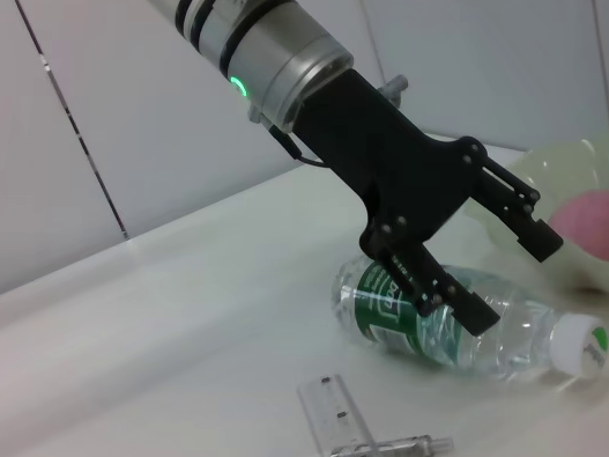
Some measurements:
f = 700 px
### Is point (557,132) more than 30 cm from where the picture was taken?
yes

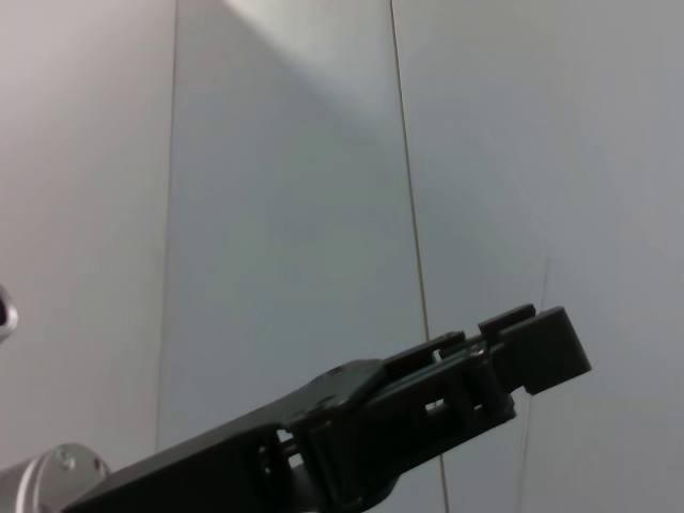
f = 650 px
### Is point (500,461) more than 20 cm from where the picture was taken?
yes

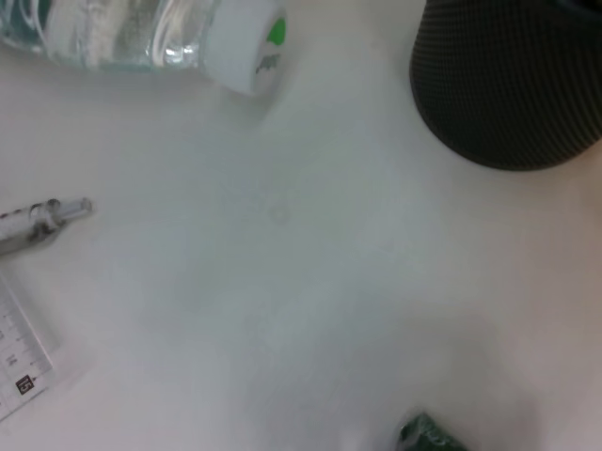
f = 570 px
### Is point (125,103) more than 30 cm from where the picture was taken?
no

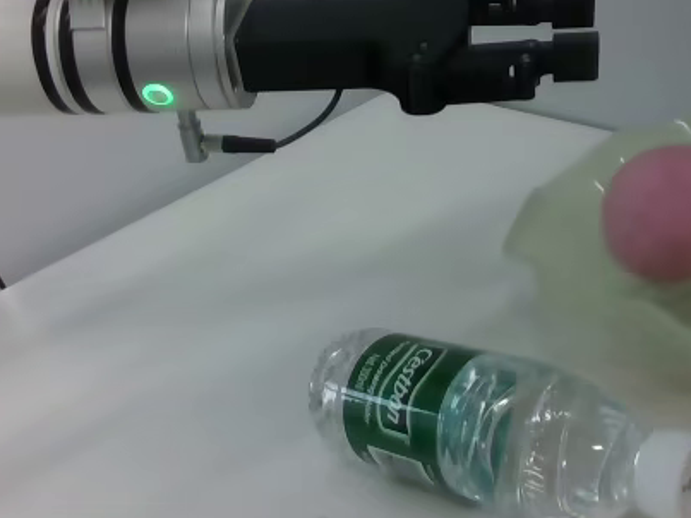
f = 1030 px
### Is point (436,90) more than 100 cm from where the picture was taken?
no

